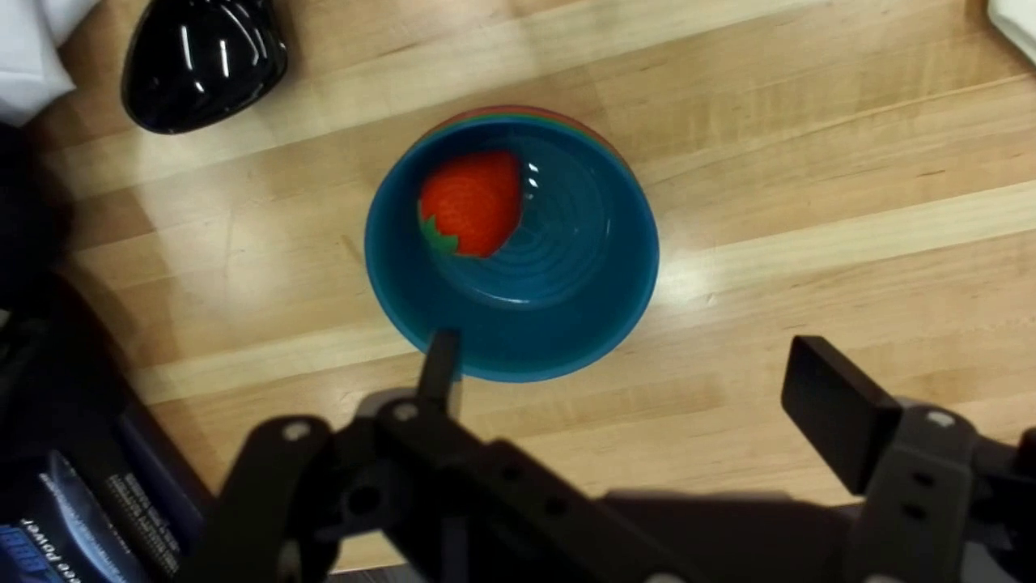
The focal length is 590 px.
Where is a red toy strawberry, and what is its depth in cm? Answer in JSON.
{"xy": [473, 205], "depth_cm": 24.8}
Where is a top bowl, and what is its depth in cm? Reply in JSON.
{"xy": [558, 343], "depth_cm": 28.6}
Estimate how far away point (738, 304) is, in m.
0.324
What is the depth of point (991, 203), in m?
0.291
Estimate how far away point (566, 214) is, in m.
0.294
